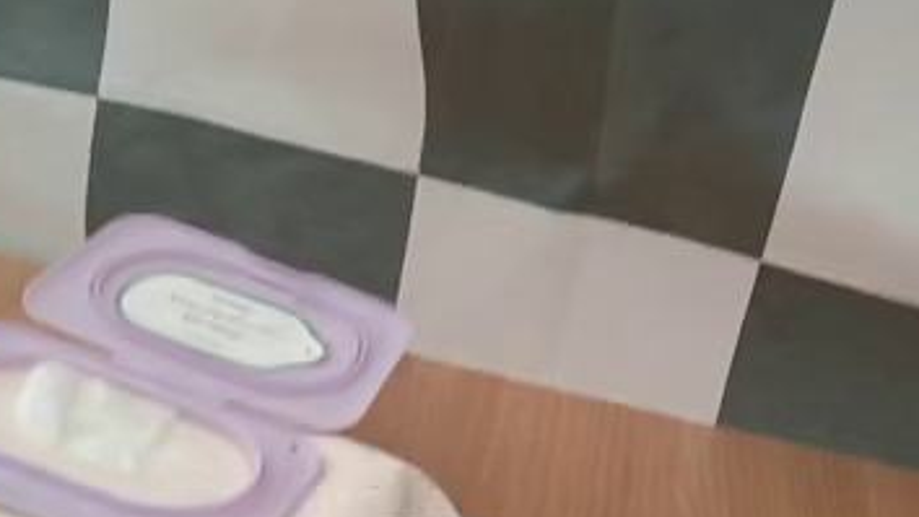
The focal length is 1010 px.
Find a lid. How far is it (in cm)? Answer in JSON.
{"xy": [201, 315], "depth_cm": 31.6}
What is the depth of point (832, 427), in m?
0.456
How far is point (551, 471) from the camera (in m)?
0.410
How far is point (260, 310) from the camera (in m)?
0.326
